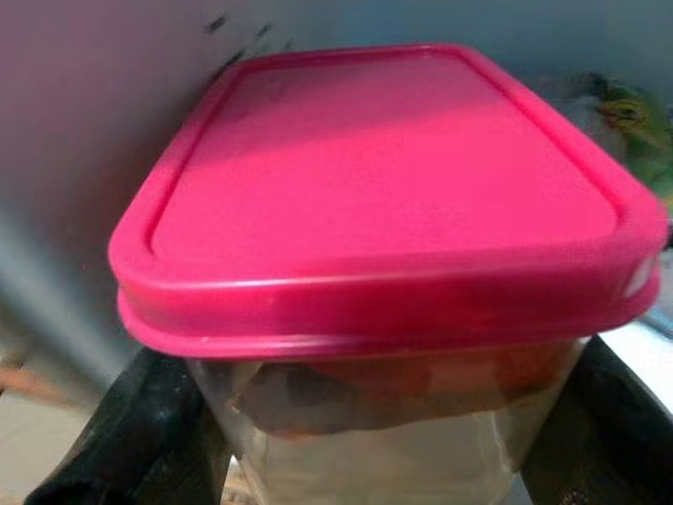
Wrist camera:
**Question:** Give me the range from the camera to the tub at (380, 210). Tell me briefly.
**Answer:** The camera sees the tub at (380, 210) at a depth of 5.6 centimetres.

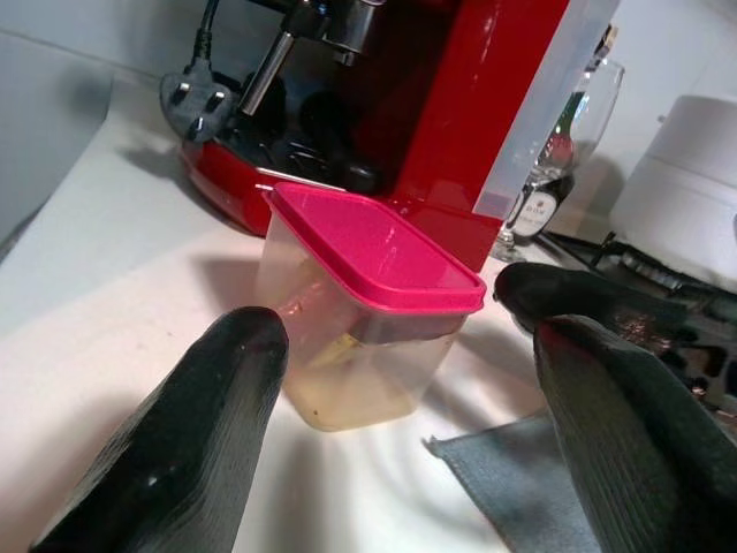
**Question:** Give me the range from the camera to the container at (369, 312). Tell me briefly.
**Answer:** The camera sees the container at (369, 312) at a depth of 15.7 centimetres.

